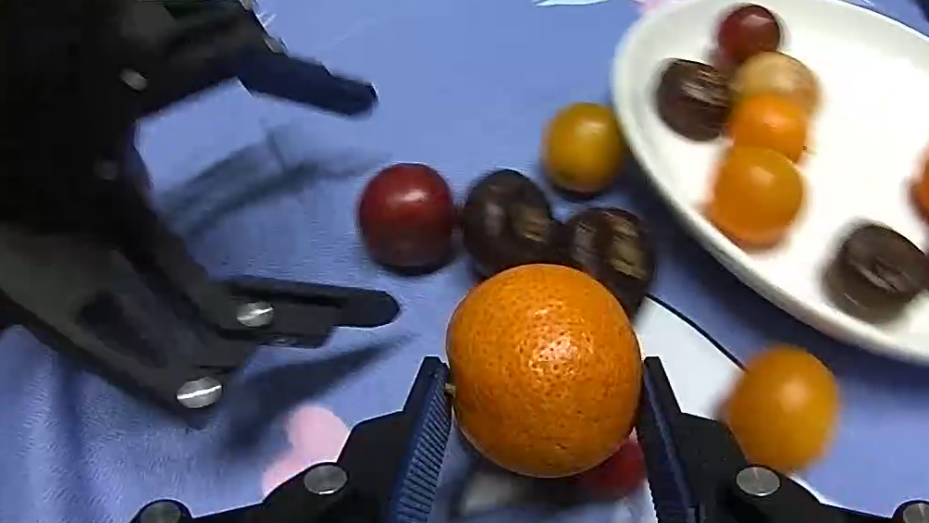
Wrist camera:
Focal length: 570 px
| the tangerine seen at (542, 348) grip opening | 0.04 m |
| greater camera distance (the dark fruit seen at (403, 214), the white plate seen at (898, 93)) | The white plate |
